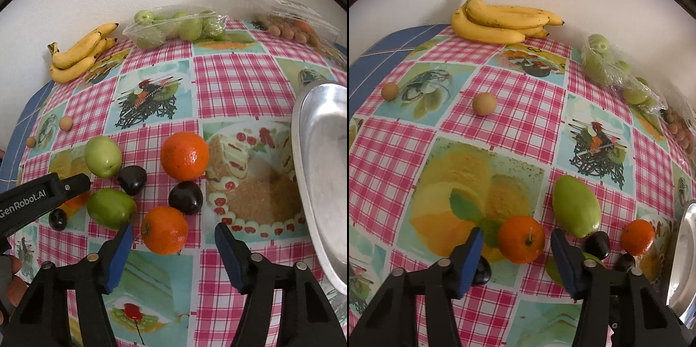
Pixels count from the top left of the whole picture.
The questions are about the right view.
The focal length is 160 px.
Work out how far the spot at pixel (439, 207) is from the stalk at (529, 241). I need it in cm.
Roughly 8.3 cm in a straight line.
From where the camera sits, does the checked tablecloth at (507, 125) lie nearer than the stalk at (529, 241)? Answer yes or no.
No
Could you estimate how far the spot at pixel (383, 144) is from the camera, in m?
The camera is 0.134 m from the spot at pixel (383, 144).
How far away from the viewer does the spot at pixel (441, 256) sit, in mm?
Roughly 114 mm.
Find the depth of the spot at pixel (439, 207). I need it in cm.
About 12.8 cm from the camera.
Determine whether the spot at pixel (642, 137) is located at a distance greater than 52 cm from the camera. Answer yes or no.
No
